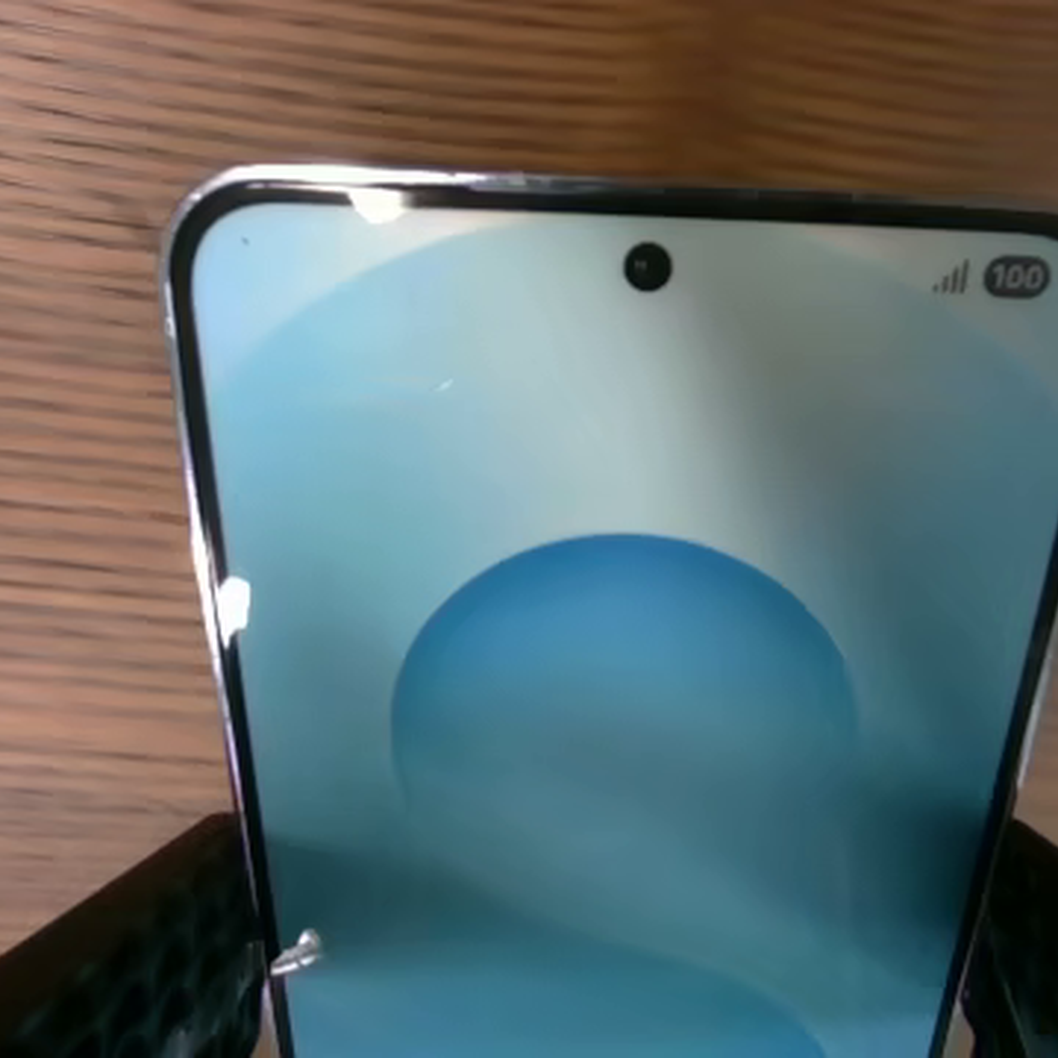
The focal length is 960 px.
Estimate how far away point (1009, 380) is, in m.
0.069
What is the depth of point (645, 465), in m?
0.071
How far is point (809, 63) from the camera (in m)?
0.087
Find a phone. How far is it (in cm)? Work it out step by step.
Position in the image: (648, 445)
Edge pixels: (207, 611), (1056, 611)
Size in pixels = 1056 − 207 = 849 px
Actual size ≈ 6.8 cm
Depth = focal length × actual size ÷ size in pixels = 960 × 6.8 ÷ 849 = 7.7 cm
